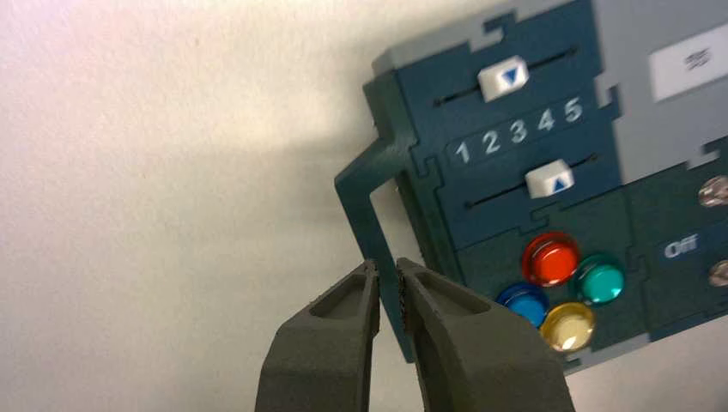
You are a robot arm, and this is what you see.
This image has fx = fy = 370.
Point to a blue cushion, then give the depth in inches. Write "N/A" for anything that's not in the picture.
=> N/A
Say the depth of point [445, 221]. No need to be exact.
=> Around 8 in.
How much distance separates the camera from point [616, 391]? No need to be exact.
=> Around 14 in.
